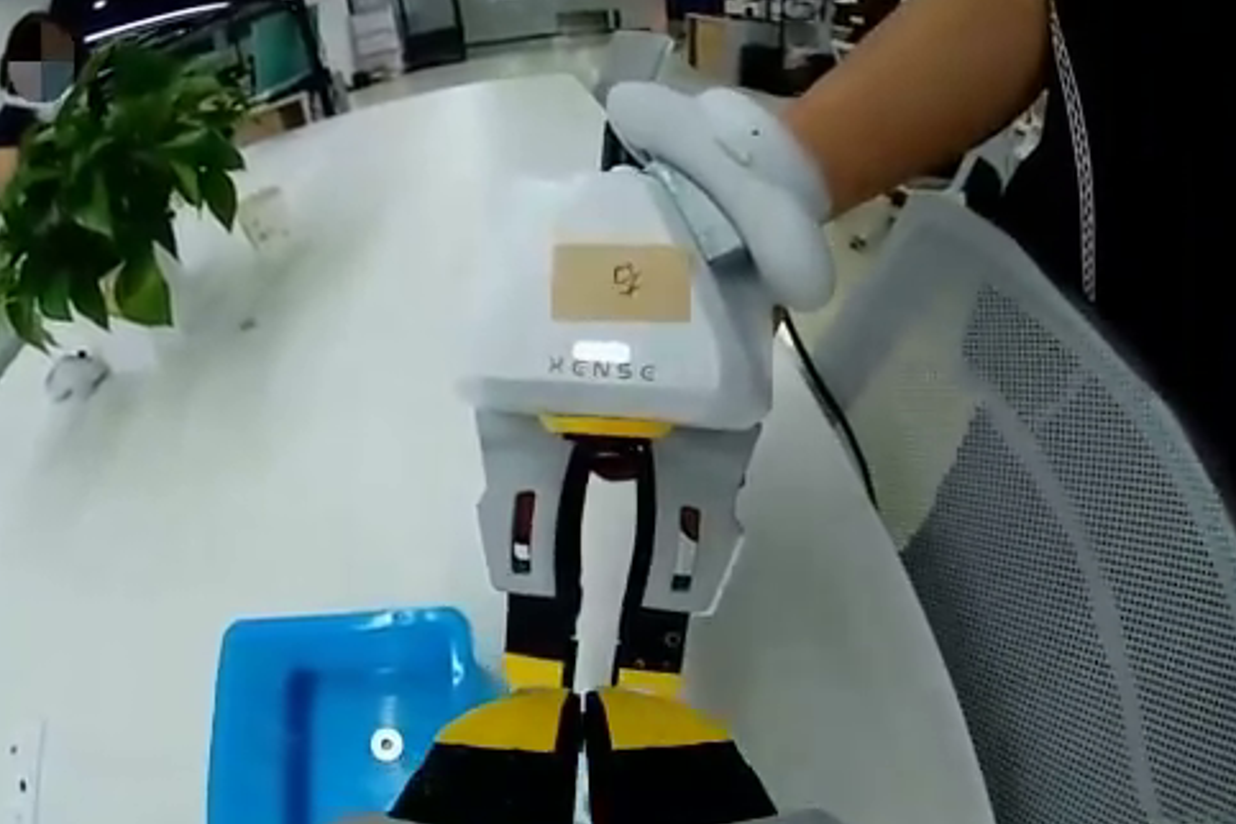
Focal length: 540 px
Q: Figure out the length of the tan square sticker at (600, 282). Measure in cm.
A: 2.4cm
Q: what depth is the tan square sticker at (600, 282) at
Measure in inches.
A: 3.7in
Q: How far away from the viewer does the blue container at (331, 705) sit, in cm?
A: 22.6cm
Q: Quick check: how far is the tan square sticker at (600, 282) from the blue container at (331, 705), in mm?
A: 242mm
